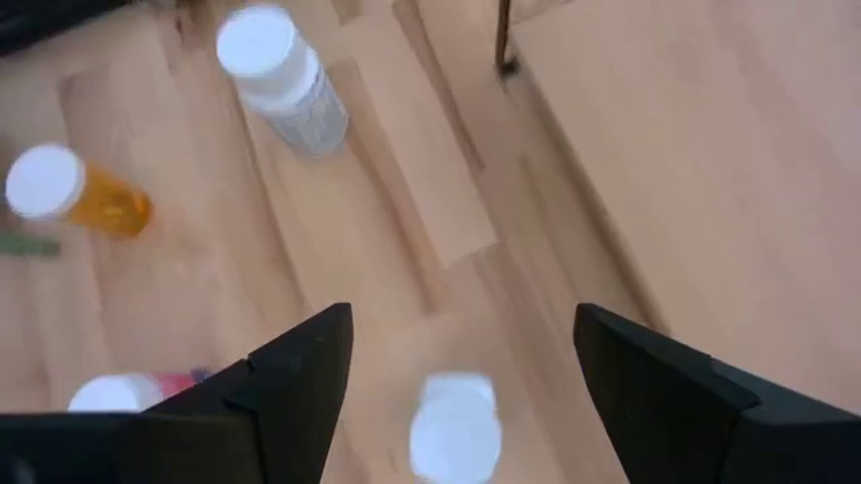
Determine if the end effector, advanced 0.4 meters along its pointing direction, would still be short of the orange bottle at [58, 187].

No

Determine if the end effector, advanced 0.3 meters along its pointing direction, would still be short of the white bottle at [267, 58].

No

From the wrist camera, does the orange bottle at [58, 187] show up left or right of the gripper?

Left

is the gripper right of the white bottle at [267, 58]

Yes

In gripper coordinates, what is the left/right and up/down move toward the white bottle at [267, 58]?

Left 0.094 meters, then up 0.066 meters

